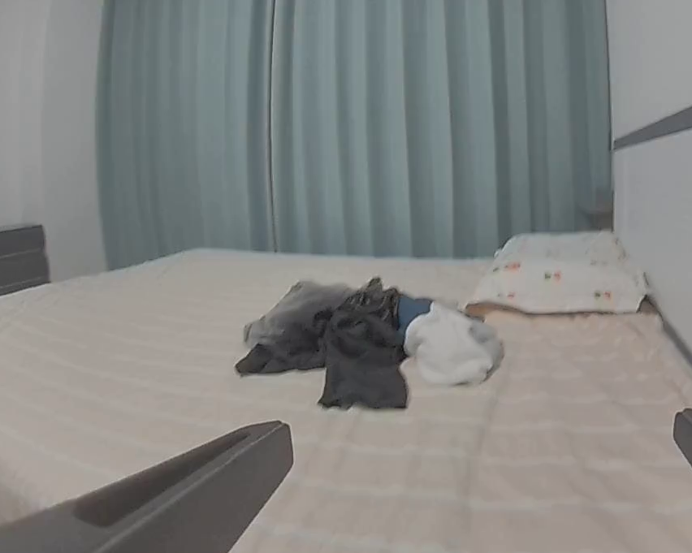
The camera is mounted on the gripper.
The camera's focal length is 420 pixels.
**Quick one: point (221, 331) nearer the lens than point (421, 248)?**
yes

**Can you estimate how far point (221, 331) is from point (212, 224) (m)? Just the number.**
1.63

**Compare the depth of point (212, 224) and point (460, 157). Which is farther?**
point (212, 224)

